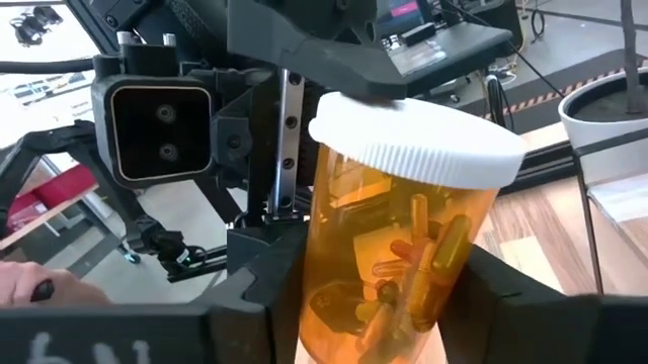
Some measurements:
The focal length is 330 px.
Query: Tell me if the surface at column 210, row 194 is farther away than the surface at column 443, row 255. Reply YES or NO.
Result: YES
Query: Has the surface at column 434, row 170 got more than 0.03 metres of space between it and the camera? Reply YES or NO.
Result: YES
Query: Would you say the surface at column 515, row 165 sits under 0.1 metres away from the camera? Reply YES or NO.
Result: YES
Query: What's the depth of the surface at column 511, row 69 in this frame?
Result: The estimated depth of the surface at column 511, row 69 from the camera is 3.253 metres.
